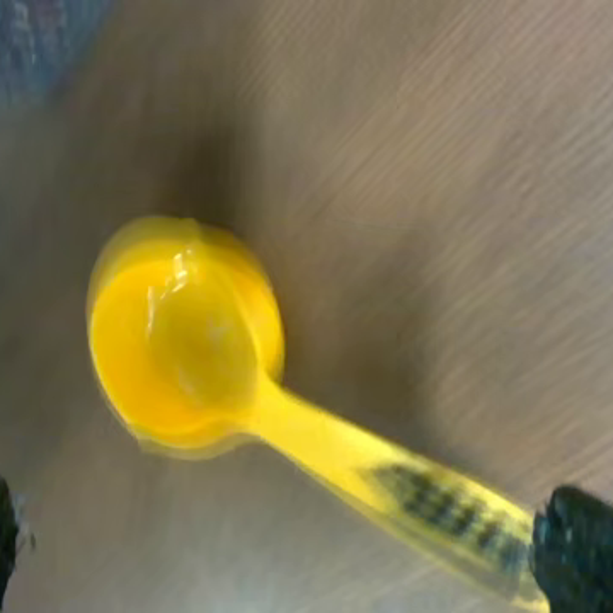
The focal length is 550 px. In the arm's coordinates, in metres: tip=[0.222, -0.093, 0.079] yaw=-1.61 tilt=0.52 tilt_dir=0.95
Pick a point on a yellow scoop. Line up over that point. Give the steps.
Yellow scoop: pixel (183, 317)
Where the gripper would land: (405, 380)
Error right in the picture ≈ -0.074 m
Error up in the picture ≈ 0.016 m
Picture right, in the arm's axes = (cos(yaw), sin(yaw)) = (cos(-1.61), sin(-1.61)) = (-0.039, -0.999)
Picture up, in the arm's axes = (-sin(yaw), cos(yaw)) = (0.999, -0.039)
Move = error right * picture right + error up * picture up = -0.074 * (-0.039, -0.999) + 0.016 * (0.999, -0.039) = (0.019, 0.073) m
New position = tip + move = (0.222, -0.093) + (0.019, 0.073) = (0.241, -0.020) m
Length of the move = sqrt(0.019^2 + 0.073^2) = 0.075 m
Lined up before moving (within 0.02 m)? 0.075 >= 0.02, so no
